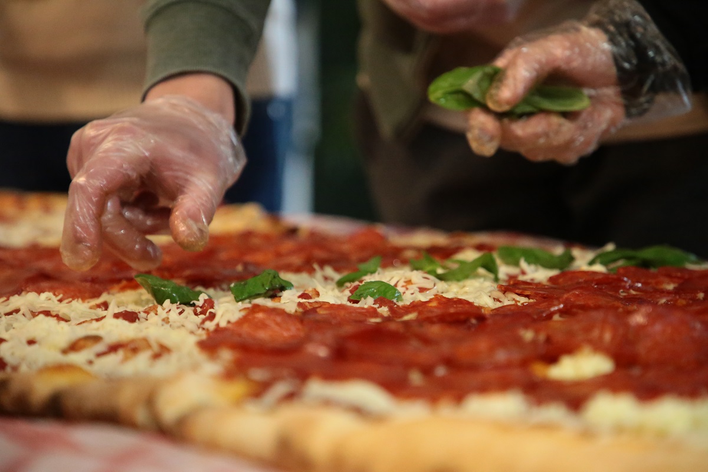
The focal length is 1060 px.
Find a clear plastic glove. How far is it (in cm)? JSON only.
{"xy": [147, 180], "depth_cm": 69.2}
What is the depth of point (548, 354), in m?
0.541
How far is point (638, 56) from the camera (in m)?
0.815
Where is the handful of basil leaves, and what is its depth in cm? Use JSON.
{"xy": [480, 82], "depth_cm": 75.3}
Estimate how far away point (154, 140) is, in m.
0.680
